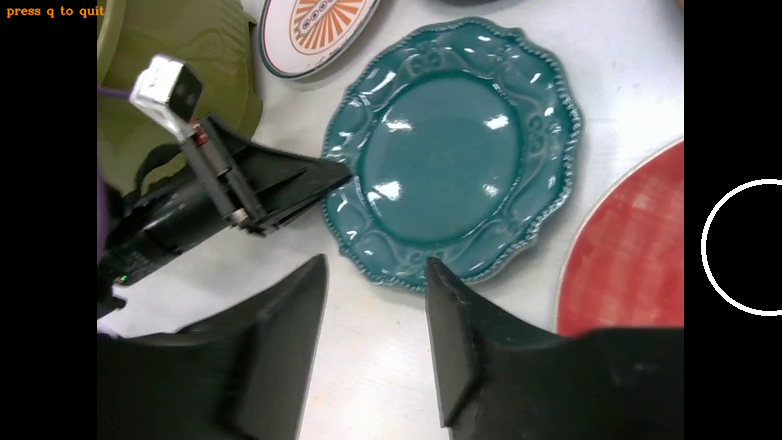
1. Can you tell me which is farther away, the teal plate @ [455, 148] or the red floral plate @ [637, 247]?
It's the teal plate.
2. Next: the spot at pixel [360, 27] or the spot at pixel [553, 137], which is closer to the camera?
The spot at pixel [553, 137] is closer to the camera.
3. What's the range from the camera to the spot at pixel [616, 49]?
About 8.8 inches.
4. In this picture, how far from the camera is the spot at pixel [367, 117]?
It's about 12.0 inches away.
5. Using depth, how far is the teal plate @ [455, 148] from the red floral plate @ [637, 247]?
About 5.3 inches apart.
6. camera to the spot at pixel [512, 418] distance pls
2.2 inches.
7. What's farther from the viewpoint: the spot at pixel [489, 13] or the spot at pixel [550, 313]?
It would be the spot at pixel [489, 13].
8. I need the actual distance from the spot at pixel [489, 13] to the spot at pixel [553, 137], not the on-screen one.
They're about 5.1 inches apart.
